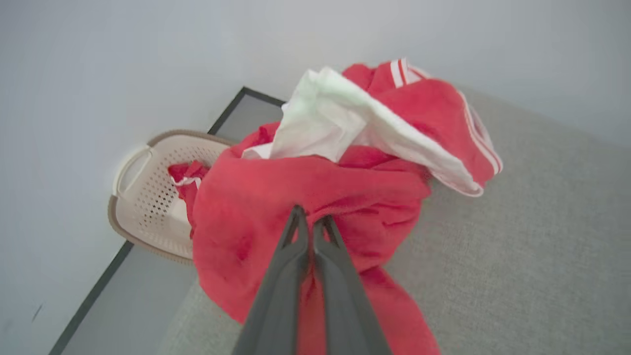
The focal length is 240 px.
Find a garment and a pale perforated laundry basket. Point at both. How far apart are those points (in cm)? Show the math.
Garment: pixel (187, 173), depth ≈ 54.3 cm
Pale perforated laundry basket: pixel (145, 208), depth ≈ 52.1 cm
Offset in the image plane ≈ 11.3 cm
Depth offset = 54.3 - 52.1 = 2.2 cm
Straight-line distance = √(offset in the image plane² + depth offset²) = √(11.3² + 2.2²) = 11.5 cm
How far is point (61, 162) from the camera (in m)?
0.358
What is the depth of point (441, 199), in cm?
22.4
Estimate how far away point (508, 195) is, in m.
0.221
